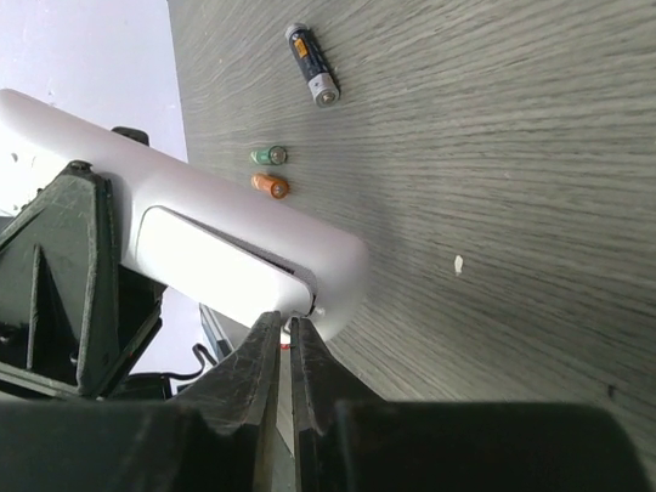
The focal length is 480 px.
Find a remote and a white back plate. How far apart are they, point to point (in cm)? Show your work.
Remote: pixel (72, 142), depth ≈ 15.3 cm
White back plate: pixel (205, 250), depth ≈ 15.0 cm
Gap in the image plane ≈ 5.6 cm
Depth gap = 15.3 − 15.0 = 0.3 cm
Distance = √(gap in the image plane² + depth gap²) = √(5.6² + 0.3²) = 5.6 cm
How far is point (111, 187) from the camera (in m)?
0.148
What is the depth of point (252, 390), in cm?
8.8
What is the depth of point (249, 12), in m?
0.278
